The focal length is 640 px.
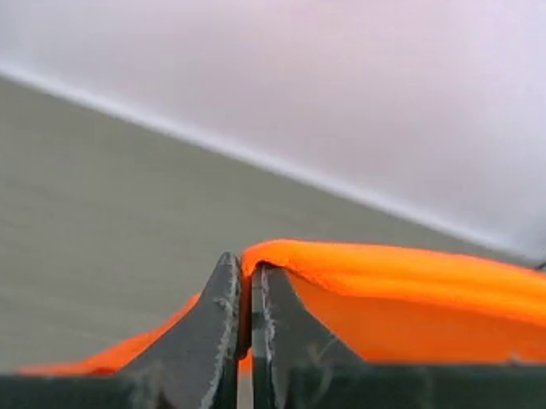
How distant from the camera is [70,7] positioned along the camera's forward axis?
0.745 metres

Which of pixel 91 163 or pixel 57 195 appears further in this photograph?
pixel 91 163

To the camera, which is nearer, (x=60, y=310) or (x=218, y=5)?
(x=60, y=310)

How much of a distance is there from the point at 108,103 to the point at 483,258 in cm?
65.9

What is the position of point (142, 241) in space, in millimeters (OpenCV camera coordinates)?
(-154, 43, 752)

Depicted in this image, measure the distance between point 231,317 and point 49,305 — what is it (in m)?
0.595

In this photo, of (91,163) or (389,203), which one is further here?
(389,203)

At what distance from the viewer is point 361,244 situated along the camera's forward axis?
93.7 centimetres

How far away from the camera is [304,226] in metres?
0.899

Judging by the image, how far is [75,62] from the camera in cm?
80.4

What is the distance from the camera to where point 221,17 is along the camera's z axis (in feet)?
2.495

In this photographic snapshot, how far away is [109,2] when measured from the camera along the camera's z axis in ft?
2.430

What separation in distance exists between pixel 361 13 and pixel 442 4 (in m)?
0.097

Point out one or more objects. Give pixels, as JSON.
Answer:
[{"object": "cloth", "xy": [476, 307]}]

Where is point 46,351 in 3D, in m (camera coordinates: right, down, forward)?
(-0.221, 0.143, 0.621)

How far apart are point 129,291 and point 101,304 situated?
0.120 ft

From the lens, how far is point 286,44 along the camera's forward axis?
79.5cm

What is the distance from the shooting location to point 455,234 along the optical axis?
42.12 inches
